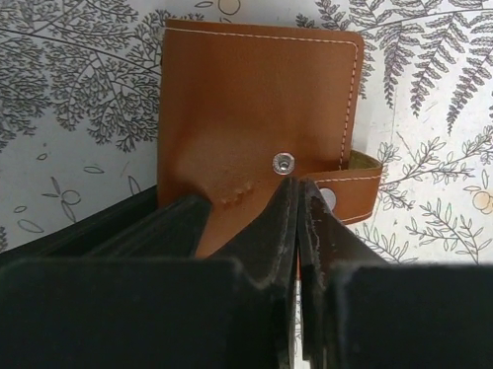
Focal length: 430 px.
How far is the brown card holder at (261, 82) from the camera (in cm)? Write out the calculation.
Real size: about 7.1 cm
Edge pixels: (158, 137), (350, 142)
Size in pixels = sqrt((350 - 158)^2 + (142 - 137)^2) = 192 px
Depth = focal length * real size / size in pixels = 430 * 7.1 / 192 = 15.9 cm
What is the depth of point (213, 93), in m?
0.151
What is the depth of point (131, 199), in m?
0.160
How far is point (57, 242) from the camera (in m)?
0.136
